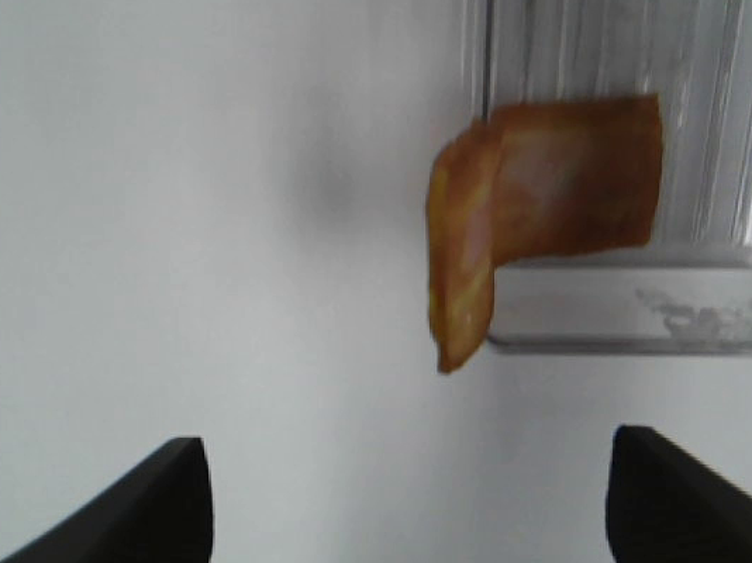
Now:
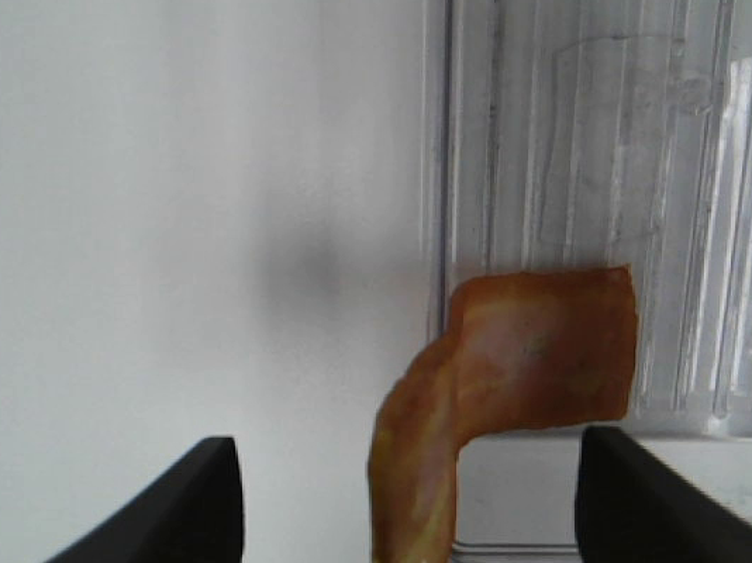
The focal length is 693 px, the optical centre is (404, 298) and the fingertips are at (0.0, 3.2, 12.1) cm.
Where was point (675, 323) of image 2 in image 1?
[698, 153]
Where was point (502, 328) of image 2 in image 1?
[536, 156]
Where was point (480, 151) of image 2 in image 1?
out of view
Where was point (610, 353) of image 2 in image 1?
[636, 181]
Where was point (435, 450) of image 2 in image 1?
[480, 222]
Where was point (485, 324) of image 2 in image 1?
[521, 151]
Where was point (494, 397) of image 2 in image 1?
[527, 223]
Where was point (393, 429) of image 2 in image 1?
[448, 171]
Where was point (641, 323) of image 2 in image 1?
[666, 154]
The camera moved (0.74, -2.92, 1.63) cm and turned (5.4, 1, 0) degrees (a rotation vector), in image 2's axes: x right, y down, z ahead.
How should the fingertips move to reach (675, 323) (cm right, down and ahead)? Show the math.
In image 1: (698, 153)
Lens distortion: small
With the camera's turn undone = (698, 153) rotated by (-5.4, -1, 0) degrees = (680, 221)
Parallax in y = 221 - 323 = -102 px
Pixels from centre = 221 - 298 = -77 px
Depth = (focal length * move down - pixels from centre * move ahead) / parallax = (693 * (-2.92) - (-77) * 1.63) / (-102) = (-2023.56 - (-125.51)) / (-102) = -1898.05 / (-102) = 18.6 cm
Right of the camera = (x - centre x) * depth / focal length = (675 - 404) * 18.6 / 693 = 7.3 cm
Down from the camera = (y - centre y) * depth / focal length = (323 - 298) * 18.6 / 693 = 0.7 cm
Offset = (right, down, depth) - fingertips = (7.3, 0.7, 18.6) - (0.0, 3.2, 12.1) = (7.3, -2.5, 6.5) cm
Between the fingers? no
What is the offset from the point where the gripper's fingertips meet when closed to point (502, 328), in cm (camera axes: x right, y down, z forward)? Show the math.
In image 1: (536, 156)
Lens distortion: small
With the camera's turn undone = (536, 156) rotated by (-5.4, -1, 0) degrees = (522, 223)
Parallax in y = 223 - 328 = -105 px
Pixels from centre = 223 - 298 = -75 px
Depth = (focal length * move down - pixels from centre * move ahead) / parallax = (693 * (-2.92) - (-75) * 1.63) / (-105) = (-2023.56 - (-122.25)) / (-105) = -1901.31 / (-105) = 18.1 cm
Right of the camera = (x - centre x) * depth / focal length = (502 - 404) * 18.1 / 693 = 2.6 cm
Down from the camera = (y - centre y) * depth / focal length = (328 - 298) * 18.1 / 693 = 0.8 cm
Offset = (right, down, depth) - fingertips = (2.6, 0.8, 18.1) - (0.0, 3.2, 12.1) = (2.6, -2.4, 6.0) cm
Between the fingers? no
